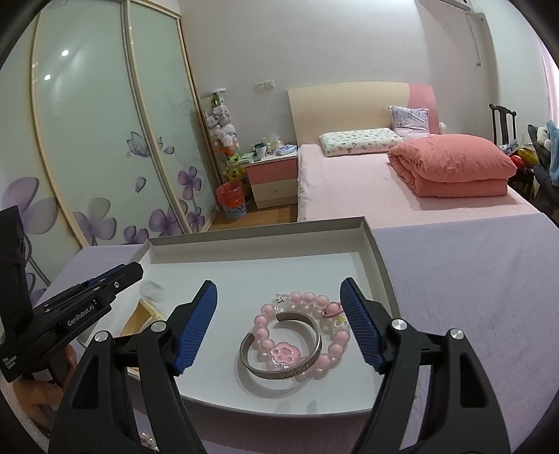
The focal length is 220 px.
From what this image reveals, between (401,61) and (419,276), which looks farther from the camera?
(401,61)

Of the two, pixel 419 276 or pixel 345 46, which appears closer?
pixel 419 276

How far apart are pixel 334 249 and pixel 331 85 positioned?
1913 millimetres

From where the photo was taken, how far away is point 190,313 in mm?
82

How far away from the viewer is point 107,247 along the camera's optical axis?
40.2 cm

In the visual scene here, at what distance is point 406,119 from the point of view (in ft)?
5.00

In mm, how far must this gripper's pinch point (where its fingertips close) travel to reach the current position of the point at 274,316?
74

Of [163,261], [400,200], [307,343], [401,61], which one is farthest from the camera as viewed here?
[401,61]

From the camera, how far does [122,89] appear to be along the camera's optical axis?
34.74 inches

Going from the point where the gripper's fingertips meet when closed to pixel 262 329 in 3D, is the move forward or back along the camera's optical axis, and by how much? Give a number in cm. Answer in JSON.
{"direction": "forward", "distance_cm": 4.2}

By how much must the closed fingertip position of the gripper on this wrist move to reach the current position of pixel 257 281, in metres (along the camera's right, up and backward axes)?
(-0.026, -0.026, -0.111)

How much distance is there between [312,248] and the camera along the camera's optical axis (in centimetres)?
26.3

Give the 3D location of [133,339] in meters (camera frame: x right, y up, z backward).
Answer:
(-0.059, -0.046, -0.064)

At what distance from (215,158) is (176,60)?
1.14 meters

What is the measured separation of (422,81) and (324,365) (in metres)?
2.45

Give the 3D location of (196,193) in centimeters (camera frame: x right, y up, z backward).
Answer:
(-72.8, 29.1, -178.6)

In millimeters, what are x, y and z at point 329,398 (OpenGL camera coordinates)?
(37, -125, -117)

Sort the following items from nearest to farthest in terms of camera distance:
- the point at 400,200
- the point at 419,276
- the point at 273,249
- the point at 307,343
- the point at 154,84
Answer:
1. the point at 307,343
2. the point at 419,276
3. the point at 273,249
4. the point at 400,200
5. the point at 154,84

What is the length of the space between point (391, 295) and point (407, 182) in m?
1.07

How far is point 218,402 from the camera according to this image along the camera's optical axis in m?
0.12

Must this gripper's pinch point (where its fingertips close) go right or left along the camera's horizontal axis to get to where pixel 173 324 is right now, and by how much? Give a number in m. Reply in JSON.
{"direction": "left", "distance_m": 0.044}

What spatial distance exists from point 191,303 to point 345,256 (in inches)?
7.65

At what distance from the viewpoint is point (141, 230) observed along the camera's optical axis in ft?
3.72

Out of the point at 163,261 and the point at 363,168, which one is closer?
the point at 163,261

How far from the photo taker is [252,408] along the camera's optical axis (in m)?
0.12

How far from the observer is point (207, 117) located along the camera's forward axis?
68.04 inches

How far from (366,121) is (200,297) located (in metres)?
2.08
